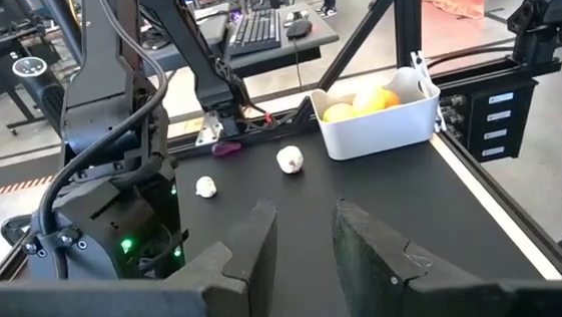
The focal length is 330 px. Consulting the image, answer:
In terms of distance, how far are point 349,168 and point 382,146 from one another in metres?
0.066

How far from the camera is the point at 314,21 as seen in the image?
1092mm

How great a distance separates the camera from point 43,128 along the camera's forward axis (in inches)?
140.22

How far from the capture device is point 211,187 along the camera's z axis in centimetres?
55.7

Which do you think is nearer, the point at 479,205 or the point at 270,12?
the point at 479,205

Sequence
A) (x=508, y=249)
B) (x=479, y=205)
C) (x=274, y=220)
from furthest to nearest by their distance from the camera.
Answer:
(x=479, y=205) > (x=508, y=249) > (x=274, y=220)

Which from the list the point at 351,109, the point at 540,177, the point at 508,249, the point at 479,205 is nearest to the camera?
the point at 508,249

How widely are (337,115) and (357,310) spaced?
517 mm

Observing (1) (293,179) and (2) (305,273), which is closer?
(2) (305,273)

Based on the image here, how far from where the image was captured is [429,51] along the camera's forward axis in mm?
2970

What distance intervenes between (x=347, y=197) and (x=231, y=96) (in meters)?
0.290

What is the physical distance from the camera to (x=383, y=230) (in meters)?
0.080

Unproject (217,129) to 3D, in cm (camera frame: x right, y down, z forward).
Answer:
(-13.7, -6.2, 70.3)

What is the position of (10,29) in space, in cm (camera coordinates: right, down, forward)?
(-290.5, -138.3, 338.8)

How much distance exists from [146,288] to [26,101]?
15.616ft

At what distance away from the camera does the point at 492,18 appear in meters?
3.229

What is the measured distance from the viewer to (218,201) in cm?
54.1

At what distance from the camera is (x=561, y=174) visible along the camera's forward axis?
144.9 centimetres

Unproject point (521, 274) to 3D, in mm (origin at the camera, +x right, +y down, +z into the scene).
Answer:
(245, 118, 333)

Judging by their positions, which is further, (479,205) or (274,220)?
(479,205)

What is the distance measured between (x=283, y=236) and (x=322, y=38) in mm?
678

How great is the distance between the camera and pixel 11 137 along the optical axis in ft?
11.699

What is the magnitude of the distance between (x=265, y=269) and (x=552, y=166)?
6.205 feet
